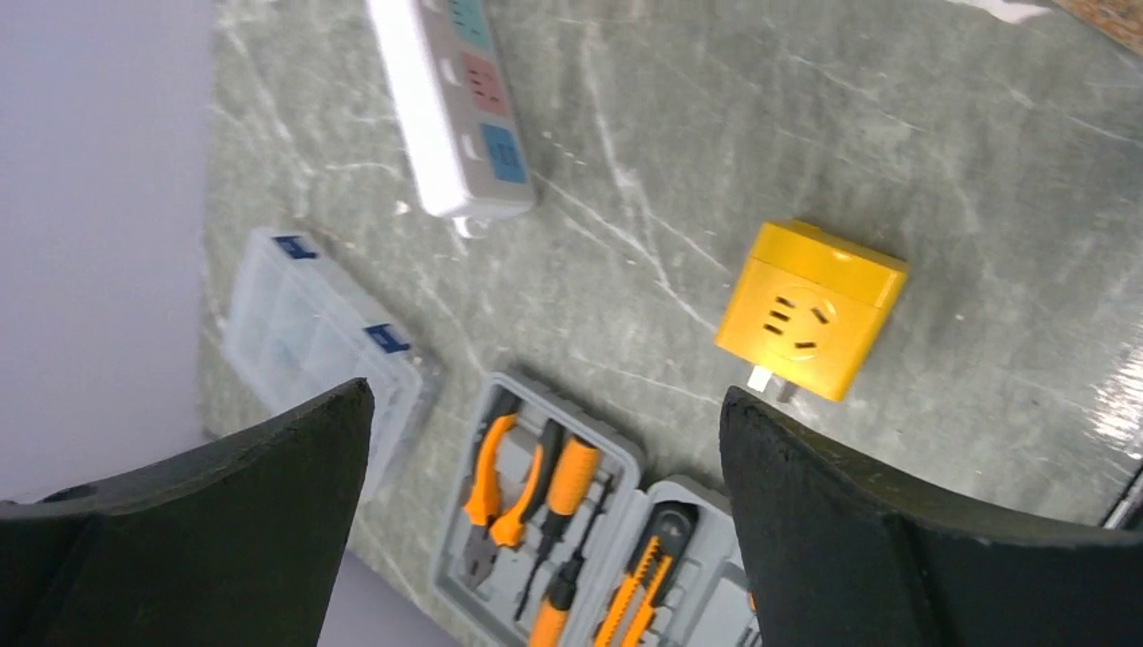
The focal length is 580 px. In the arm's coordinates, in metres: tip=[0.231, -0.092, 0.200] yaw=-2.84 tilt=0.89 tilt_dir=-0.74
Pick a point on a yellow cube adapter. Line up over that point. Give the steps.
Yellow cube adapter: pixel (820, 283)
Spot straight below the gripper: (715, 328)
Gap right in the image ≈ 0.044 m
Gap up in the image ≈ 0.022 m
Image right, in the arm's axes = (cos(yaw), sin(yaw)) = (cos(-2.84), sin(-2.84)) = (-0.955, -0.297)
Image up, in the arm's axes = (-sin(yaw), cos(yaw)) = (0.297, -0.955)
Move = gap right × image right + gap up × image up = 0.044 × (-0.955, -0.297) + 0.022 × (0.297, -0.955) = (-0.035, -0.034) m
New position = tip + move = (0.231, -0.092) + (-0.035, -0.034) = (0.196, -0.126) m
Length of the move = √((-0.035)² + (-0.034)²) = 0.049 m
Already lined up (within 0.02 m)? 0.049 ≥ 0.02, so no
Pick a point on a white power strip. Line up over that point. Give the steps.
White power strip: pixel (434, 37)
Spot straight below the gripper: (715, 328)
Gap right in the image ≈ -0.154 m
Gap up in the image ≈ 0.144 m
Image right, in the arm's axes = (cos(yaw), sin(yaw)) = (cos(-2.84), sin(-2.84)) = (-0.955, -0.297)
Image up, in the arm's axes = (-sin(yaw), cos(yaw)) = (0.297, -0.955)
Move = gap right × image right + gap up × image up = -0.154 × (-0.955, -0.297) + 0.144 × (0.297, -0.955) = (0.190, -0.092) m
New position = tip + move = (0.231, -0.092) + (0.190, -0.092) = (0.421, -0.184) m
Length of the move = √(0.190² + (-0.092)²) = 0.211 m
Already lined up (within 0.02 m)? 0.211 ≥ 0.02, so no
